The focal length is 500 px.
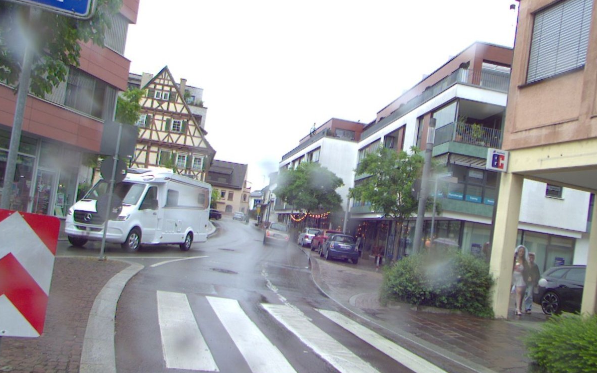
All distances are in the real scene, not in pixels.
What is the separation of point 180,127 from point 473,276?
38535 mm

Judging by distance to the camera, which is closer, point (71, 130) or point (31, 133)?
point (31, 133)

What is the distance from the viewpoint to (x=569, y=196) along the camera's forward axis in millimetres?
27044

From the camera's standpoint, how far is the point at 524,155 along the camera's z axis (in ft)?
33.9

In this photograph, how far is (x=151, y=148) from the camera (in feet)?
149

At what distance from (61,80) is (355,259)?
19679 mm

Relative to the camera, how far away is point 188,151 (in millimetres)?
45587

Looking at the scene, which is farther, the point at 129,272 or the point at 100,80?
the point at 100,80

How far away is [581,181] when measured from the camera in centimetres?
1076

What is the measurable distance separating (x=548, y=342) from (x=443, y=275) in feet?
15.0

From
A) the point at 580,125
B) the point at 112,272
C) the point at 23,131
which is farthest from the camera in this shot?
the point at 23,131

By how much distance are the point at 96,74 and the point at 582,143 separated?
713 inches

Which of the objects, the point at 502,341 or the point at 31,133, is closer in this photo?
the point at 502,341

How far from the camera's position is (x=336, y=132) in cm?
5224

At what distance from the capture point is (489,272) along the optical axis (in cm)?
1082

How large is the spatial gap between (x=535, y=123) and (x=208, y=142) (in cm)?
3766

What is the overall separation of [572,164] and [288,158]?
55055 mm

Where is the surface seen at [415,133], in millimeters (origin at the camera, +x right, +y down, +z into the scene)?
(7519, -3253, 31951)

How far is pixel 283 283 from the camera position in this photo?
1296 cm

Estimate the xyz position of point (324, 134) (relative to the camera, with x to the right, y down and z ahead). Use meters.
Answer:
(2.44, -4.75, 47.48)

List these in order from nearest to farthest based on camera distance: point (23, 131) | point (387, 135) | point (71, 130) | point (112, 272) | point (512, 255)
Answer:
point (112, 272) → point (512, 255) → point (23, 131) → point (71, 130) → point (387, 135)

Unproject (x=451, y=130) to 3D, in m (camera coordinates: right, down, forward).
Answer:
(8.16, -2.87, 26.66)

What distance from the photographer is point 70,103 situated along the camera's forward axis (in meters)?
19.8
